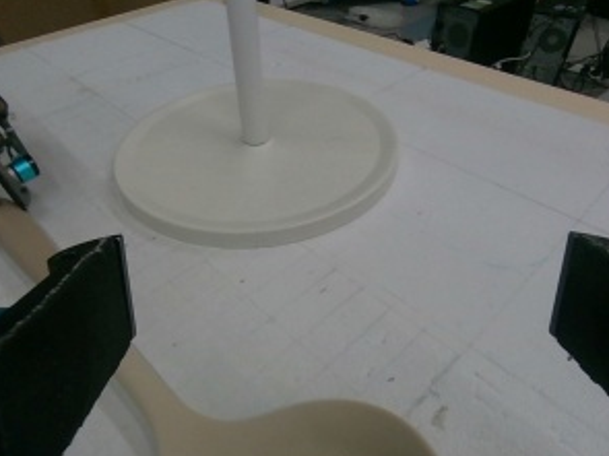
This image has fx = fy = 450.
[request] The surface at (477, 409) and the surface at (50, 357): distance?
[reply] 6.9 inches.
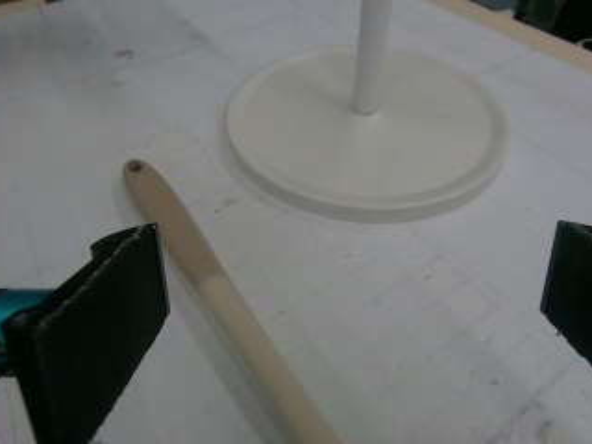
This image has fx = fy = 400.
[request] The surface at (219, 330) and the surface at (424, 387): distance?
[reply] 3.9 inches.
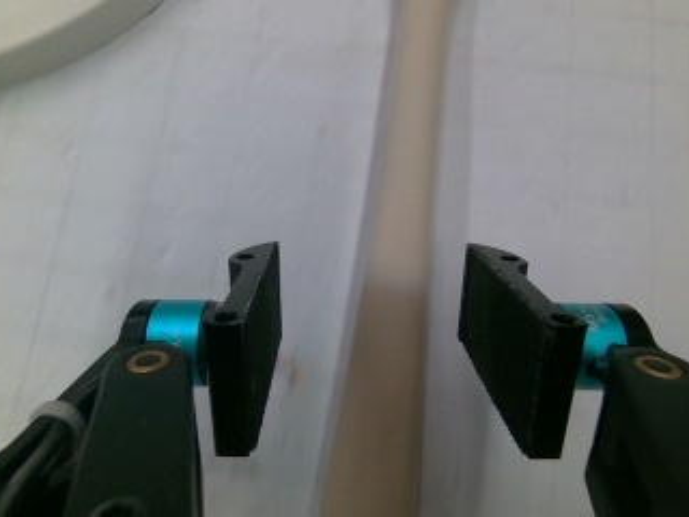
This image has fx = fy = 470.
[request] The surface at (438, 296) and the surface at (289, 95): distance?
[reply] 3.0 inches.
